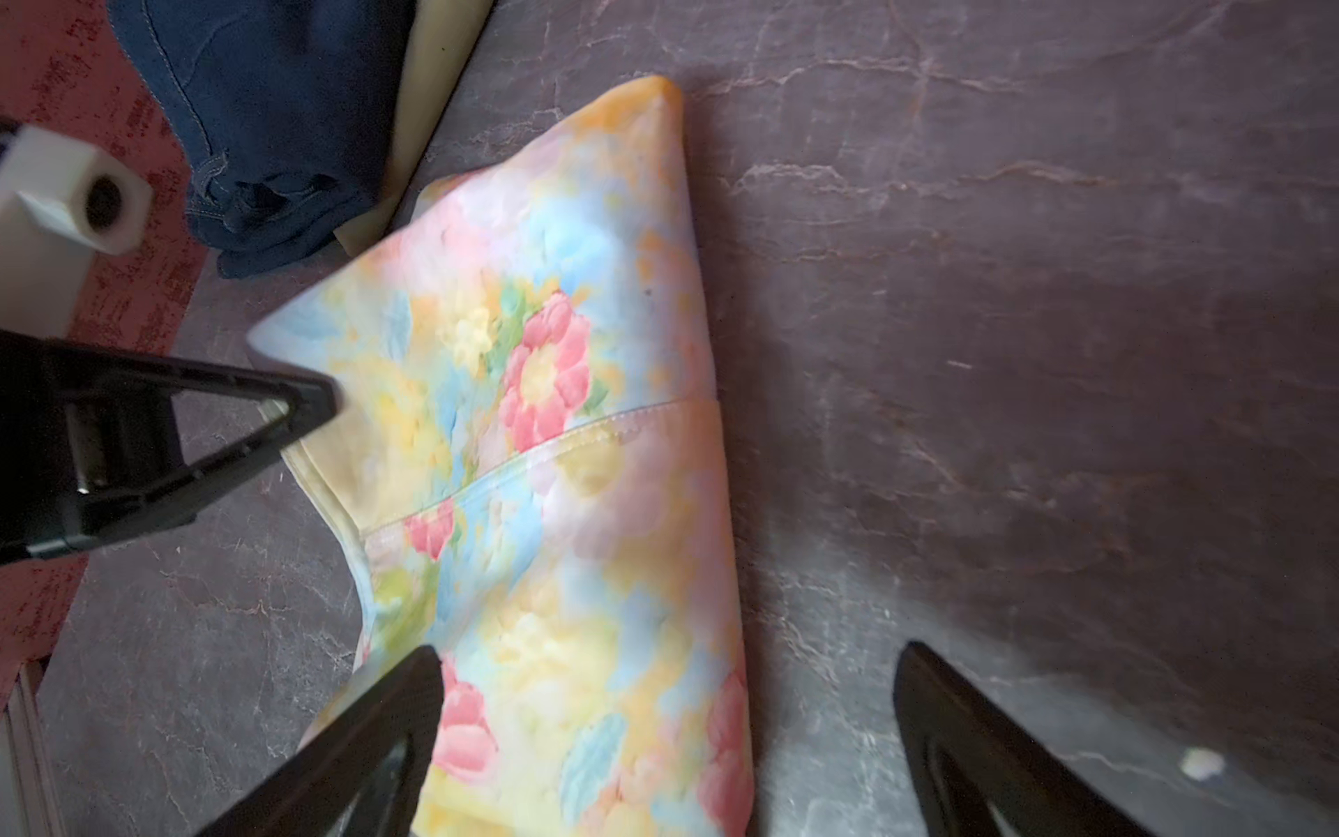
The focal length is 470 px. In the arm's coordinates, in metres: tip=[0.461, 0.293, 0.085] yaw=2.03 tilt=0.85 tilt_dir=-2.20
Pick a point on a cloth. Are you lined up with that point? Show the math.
Cloth: pixel (564, 508)
Where the gripper would land, going straight down: (725, 647)
Gap right in the picture ≈ -0.039 m
Gap up in the picture ≈ 0.034 m
Picture right, in the arm's axes = (cos(yaw), sin(yaw)) = (cos(2.03), sin(2.03)) = (-0.443, 0.896)
Picture up, in the arm's axes = (-sin(yaw), cos(yaw)) = (-0.896, -0.443)
Move = gap right · picture right + gap up · picture up = -0.039 · (-0.443, 0.896) + 0.034 · (-0.896, -0.443) = (-0.013, -0.050) m
New position = tip + move = (0.461, 0.293) + (-0.013, -0.050) = (0.448, 0.243) m
Length of the move = √((-0.013)² + (-0.050)²) = 0.052 m
Lined up (within 0.02 m)? 0.052 ≥ 0.02, so no
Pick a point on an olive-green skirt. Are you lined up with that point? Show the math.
Olive-green skirt: pixel (427, 109)
Where the gripper would land, going straight down: (725, 647)
Gap right in the picture ≈ -0.182 m
Gap up in the picture ≈ 0.259 m
Picture right, in the arm's axes = (cos(yaw), sin(yaw)) = (cos(2.03), sin(2.03)) = (-0.443, 0.896)
Picture up, in the arm's axes = (-sin(yaw), cos(yaw)) = (-0.896, -0.443)
Move = gap right · picture right + gap up · picture up = -0.182 · (-0.443, 0.896) + 0.259 · (-0.896, -0.443) = (-0.151, -0.278) m
New position = tip + move = (0.461, 0.293) + (-0.151, -0.278) = (0.310, 0.015) m
Length of the move = √((-0.151)² + (-0.278)²) = 0.316 m
Lined up (within 0.02 m)? 0.316 ≥ 0.02, so no
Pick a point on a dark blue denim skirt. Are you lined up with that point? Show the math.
Dark blue denim skirt: pixel (275, 109)
Where the gripper would land, going straight down: (725, 647)
Gap right in the picture ≈ -0.234 m
Gap up in the picture ≈ 0.236 m
Picture right, in the arm's axes = (cos(yaw), sin(yaw)) = (cos(2.03), sin(2.03)) = (-0.443, 0.896)
Picture up, in the arm's axes = (-sin(yaw), cos(yaw)) = (-0.896, -0.443)
Move = gap right · picture right + gap up · picture up = -0.234 · (-0.443, 0.896) + 0.236 · (-0.896, -0.443) = (-0.108, -0.314) m
New position = tip + move = (0.461, 0.293) + (-0.108, -0.314) = (0.353, -0.021) m
Length of the move = √((-0.108)² + (-0.314)²) = 0.332 m
Lined up (within 0.02 m)? 0.332 ≥ 0.02, so no
